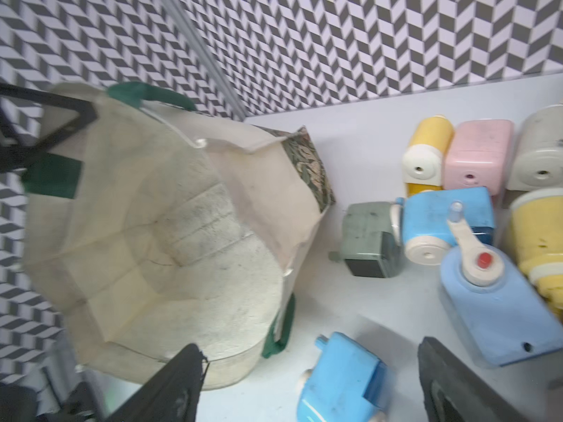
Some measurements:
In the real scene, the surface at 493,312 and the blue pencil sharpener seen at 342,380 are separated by 12.3 cm, point to point.
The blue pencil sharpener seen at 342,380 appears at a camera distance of 18.4 cm.
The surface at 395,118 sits 45.2 cm from the camera.
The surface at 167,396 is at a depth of 7.0 cm.
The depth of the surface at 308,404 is 18.3 cm.
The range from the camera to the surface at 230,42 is 63.9 cm.
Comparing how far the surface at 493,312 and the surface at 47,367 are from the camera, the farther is the surface at 47,367.
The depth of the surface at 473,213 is 22.4 cm.
